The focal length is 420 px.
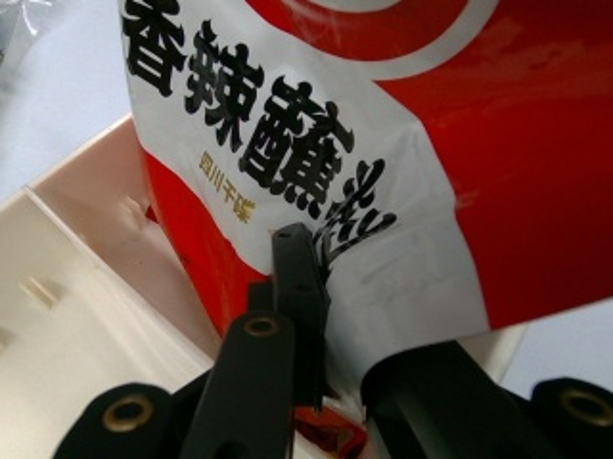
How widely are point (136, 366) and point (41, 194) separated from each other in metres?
0.07

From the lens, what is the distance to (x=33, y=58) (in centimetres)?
24.3

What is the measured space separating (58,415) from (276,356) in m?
0.13

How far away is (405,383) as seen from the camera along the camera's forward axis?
6.2 centimetres

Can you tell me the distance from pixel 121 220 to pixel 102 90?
4.05 inches

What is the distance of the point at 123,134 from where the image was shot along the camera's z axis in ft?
0.52

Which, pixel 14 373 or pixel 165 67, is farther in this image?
pixel 14 373

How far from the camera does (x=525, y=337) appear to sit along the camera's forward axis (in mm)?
188

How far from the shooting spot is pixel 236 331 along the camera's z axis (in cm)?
6.9

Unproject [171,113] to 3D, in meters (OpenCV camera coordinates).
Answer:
(-0.035, -0.030, 0.105)

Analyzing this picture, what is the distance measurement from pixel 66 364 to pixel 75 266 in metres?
0.04

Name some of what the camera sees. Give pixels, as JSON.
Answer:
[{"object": "red packet", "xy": [407, 161]}]

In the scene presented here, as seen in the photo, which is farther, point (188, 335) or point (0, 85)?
point (0, 85)

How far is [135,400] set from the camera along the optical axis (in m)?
0.06

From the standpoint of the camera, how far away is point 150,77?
0.338 ft

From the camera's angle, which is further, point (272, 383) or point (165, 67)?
point (165, 67)

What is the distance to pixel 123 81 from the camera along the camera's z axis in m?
0.24

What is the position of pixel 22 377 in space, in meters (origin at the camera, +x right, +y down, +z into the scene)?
(-0.109, 0.057, 0.151)
